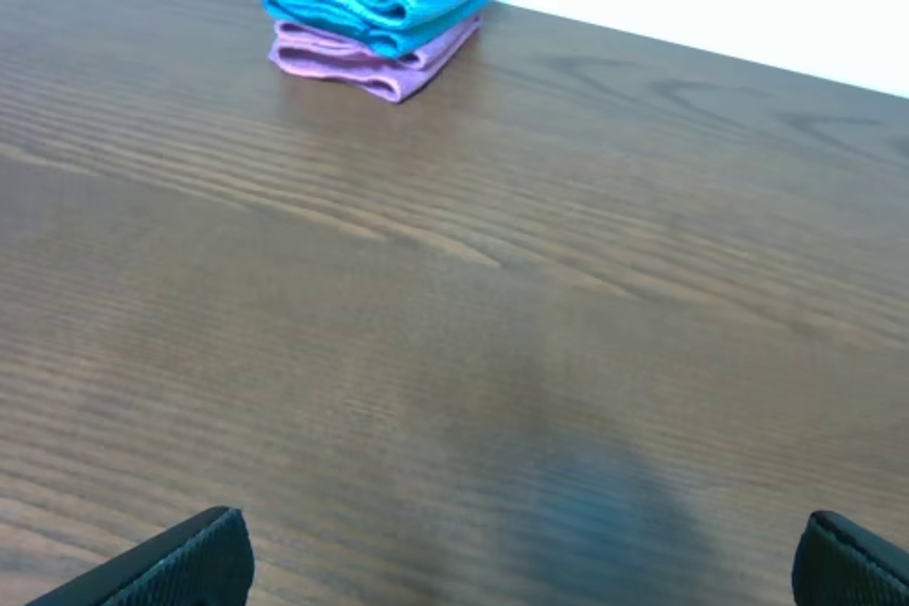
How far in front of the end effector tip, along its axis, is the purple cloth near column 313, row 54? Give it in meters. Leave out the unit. 0.378
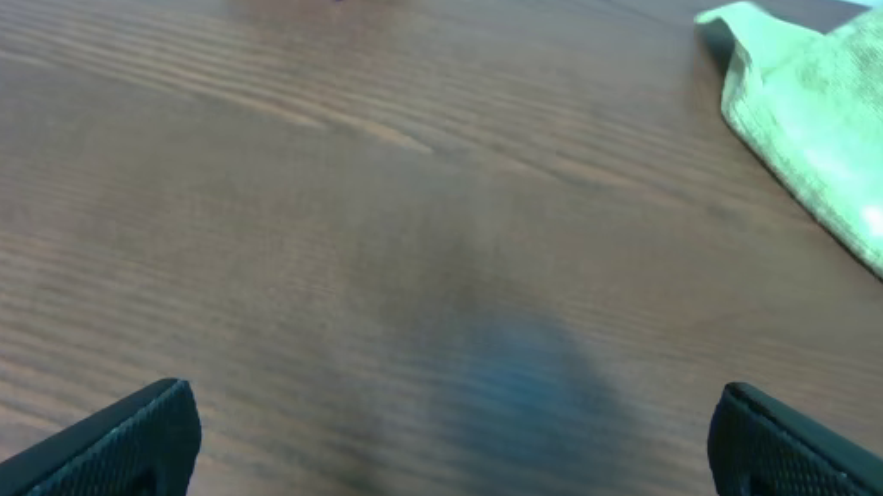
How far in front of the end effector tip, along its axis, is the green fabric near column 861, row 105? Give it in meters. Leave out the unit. 0.277
